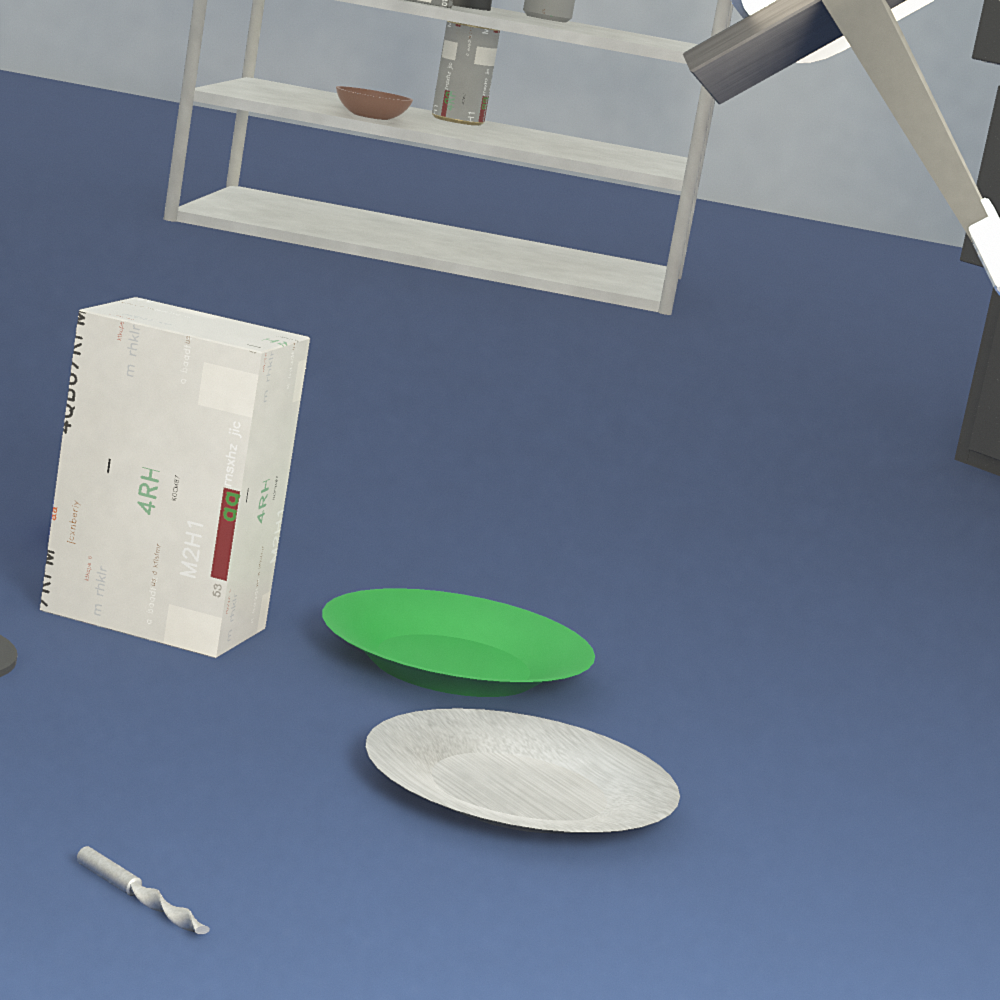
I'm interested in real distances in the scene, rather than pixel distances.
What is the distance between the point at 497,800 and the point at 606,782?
6.7 centimetres

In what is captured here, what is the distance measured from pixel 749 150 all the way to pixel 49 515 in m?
2.702

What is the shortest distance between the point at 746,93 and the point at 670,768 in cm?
290.7

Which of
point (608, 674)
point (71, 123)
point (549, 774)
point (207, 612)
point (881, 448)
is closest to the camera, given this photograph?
point (549, 774)

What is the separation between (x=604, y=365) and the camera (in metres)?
2.266

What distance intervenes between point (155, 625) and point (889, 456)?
3.276 feet

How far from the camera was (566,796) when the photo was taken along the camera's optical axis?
3.621 ft

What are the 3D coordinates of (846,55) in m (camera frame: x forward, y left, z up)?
(3.914, -0.583, 0.748)

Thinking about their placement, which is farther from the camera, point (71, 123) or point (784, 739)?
point (71, 123)

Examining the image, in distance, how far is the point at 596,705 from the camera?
125.5cm

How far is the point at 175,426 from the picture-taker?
1.204m

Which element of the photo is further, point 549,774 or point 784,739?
point 784,739

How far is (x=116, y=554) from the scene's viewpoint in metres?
1.228

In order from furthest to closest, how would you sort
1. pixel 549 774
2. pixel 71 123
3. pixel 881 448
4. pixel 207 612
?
pixel 71 123, pixel 881 448, pixel 207 612, pixel 549 774

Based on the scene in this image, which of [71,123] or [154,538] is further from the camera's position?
[71,123]

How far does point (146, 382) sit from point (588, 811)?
12.84 inches

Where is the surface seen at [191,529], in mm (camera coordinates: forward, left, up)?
(1212, 161, -15)

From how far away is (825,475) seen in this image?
1942 mm

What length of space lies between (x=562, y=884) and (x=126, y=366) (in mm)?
378

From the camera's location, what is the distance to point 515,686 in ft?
4.034

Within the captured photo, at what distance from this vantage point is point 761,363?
2.438 meters

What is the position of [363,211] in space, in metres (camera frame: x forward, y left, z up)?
(2.975, 0.175, 0.369)

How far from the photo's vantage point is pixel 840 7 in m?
0.535
